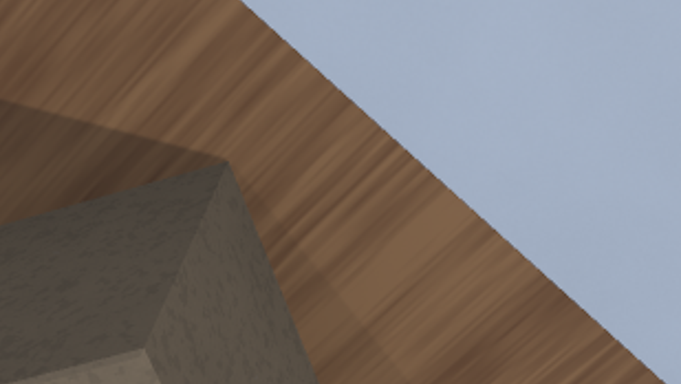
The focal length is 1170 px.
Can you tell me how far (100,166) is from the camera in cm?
22.8

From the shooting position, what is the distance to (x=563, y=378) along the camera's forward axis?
23.9 centimetres

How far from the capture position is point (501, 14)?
8.25 inches

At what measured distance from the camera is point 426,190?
0.736 ft

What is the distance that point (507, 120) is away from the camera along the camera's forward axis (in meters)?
0.218

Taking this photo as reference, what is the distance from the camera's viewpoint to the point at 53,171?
22.9cm

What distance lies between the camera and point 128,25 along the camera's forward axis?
0.216 m

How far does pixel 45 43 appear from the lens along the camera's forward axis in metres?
0.219
